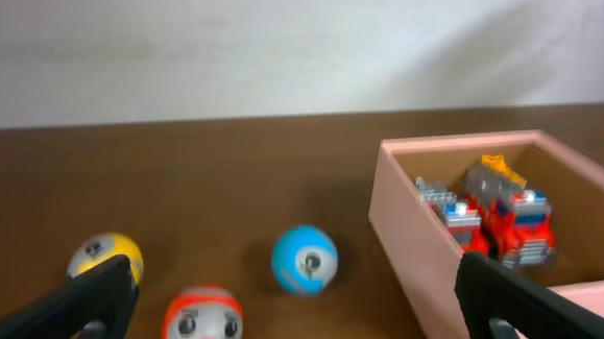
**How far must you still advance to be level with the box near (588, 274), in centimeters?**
15.8

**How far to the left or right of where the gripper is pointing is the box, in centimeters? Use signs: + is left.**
-26.8

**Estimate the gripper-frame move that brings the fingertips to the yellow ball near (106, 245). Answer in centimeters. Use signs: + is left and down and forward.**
[16.1, 12.2, 14.7]

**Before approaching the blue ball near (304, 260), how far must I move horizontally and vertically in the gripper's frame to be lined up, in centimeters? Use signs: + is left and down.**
[-0.4, 13.1]

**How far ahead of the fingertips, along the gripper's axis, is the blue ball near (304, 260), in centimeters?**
14.1

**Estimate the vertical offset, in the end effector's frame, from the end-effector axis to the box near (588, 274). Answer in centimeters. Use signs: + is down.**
16.6

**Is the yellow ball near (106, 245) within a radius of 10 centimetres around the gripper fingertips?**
no

